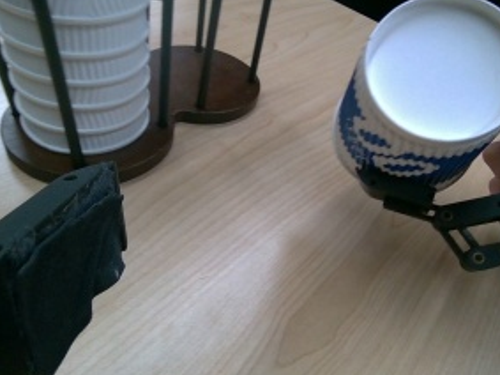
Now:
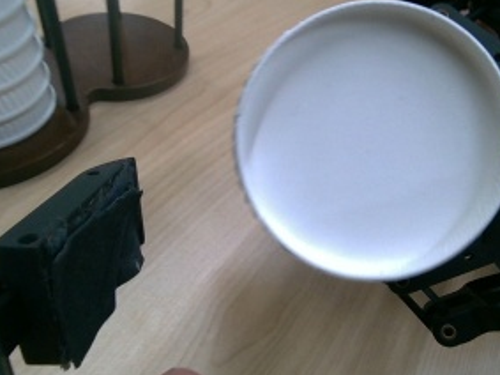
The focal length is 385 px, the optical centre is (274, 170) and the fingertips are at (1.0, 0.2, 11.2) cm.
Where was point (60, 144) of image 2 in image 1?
[153, 155]
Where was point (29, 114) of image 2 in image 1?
[130, 126]
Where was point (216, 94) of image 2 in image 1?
[282, 127]
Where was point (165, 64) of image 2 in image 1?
[239, 95]
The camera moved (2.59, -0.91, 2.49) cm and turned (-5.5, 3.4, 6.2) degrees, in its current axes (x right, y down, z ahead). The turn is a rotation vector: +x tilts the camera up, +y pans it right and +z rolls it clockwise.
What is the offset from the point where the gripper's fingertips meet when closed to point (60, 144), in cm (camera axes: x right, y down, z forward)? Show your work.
Match in image 1: (153, 155)
Lens distortion: small
Without the rotation = (153, 155) rotated by (5.5, -3.4, -6.2) degrees = (124, 132)
Disparity in x = 124 − 60 = 64 px
Pixels from centre = 124 − 274 = -150 px
Depth = (focal length × move right − pixels from centre × move ahead) ÷ disparity = (385 × 2.59 − (-150) × 2.49) ÷ 64 = (997.15 − (-373.5)) ÷ 64 = 1370.65 ÷ 64 = 21.4 cm
Right of the camera = (x − centre x) × depth ÷ focal length = (60 − 274) × 21.4 ÷ 385 = -11.9 cm
Down from the camera = (y − centre y) × depth ÷ focal length = (144 − 170) × 21.4 ÷ 385 = -1.4 cm
From the fingertips = (right, down, depth) − fingertips = (-11.9, -1.4, 21.4) − (1.0, 0.2, 11.2) = (-12.9, -1.6, 10.2) cm
Between the fingers? no
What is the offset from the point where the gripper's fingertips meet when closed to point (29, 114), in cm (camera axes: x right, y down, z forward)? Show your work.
Match in image 1: (130, 126)
Lens distortion: small
Without the rotation = (130, 126) rotated by (5.5, -3.4, -6.2) degrees = (95, 104)
Disparity in x = 95 − 29 = 66 px
Pixels from centre = 95 − 274 = -179 px
Depth = (focal length × move right − pixels from centre × move ahead) ÷ disparity = (385 × 2.59 − (-179) × 2.49) ÷ 66 = (997.15 − (-445.71)) ÷ 66 = 1442.86 ÷ 66 = 21.9 cm
Right of the camera = (x − centre x) × depth ÷ focal length = (29 − 274) × 21.9 ÷ 385 = -13.9 cm
Down from the camera = (y − centre y) × depth ÷ focal length = (114 − 170) × 21.9 ÷ 385 = -3.2 cm
From the fingertips = (right, down, depth) − fingertips = (-13.9, -3.2, 21.9) − (1.0, 0.2, 11.2) = (-14.9, -3.4, 10.7) cm
Between the fingers? no
